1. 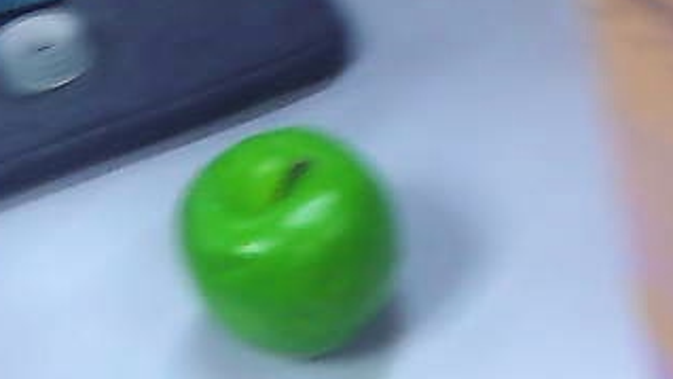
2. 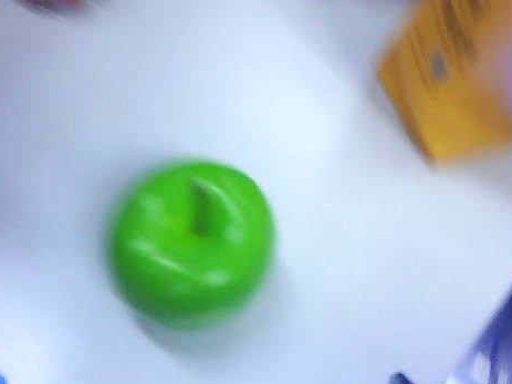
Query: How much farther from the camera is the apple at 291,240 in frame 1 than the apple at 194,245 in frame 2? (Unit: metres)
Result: 0.111 m
